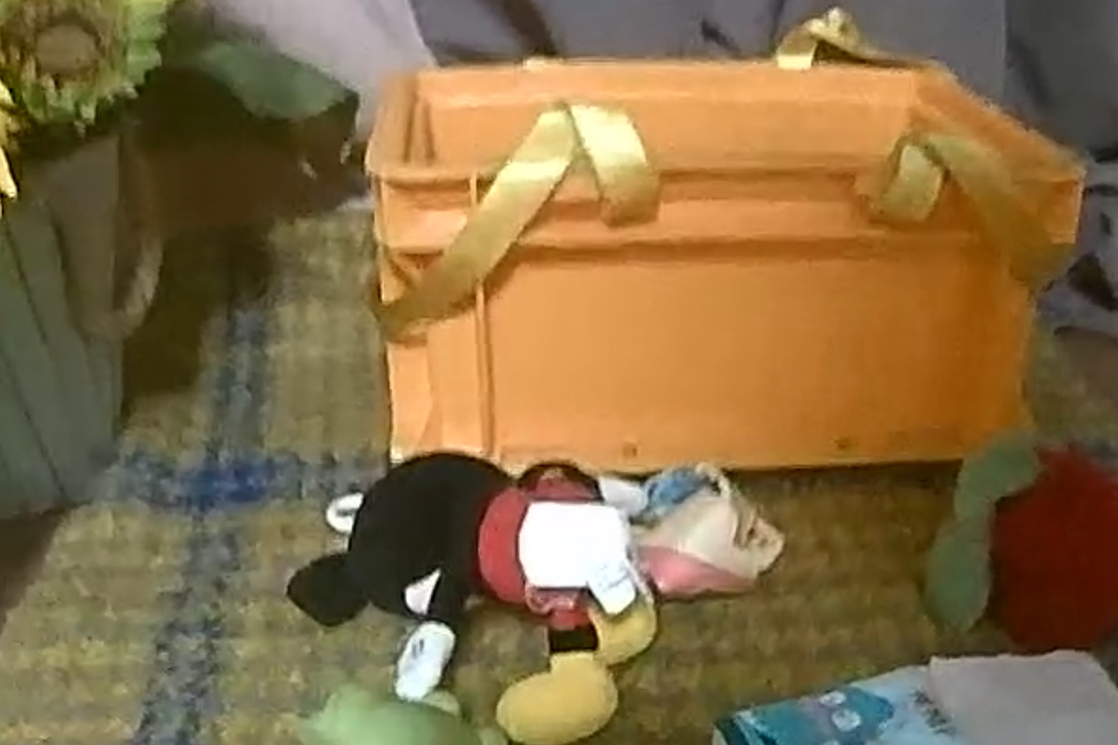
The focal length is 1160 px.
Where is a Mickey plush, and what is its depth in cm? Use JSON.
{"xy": [450, 529], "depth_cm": 37.9}
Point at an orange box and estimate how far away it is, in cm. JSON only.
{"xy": [753, 326], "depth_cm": 44.8}
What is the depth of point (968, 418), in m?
0.467
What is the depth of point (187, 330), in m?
0.603
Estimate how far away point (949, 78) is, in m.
0.519
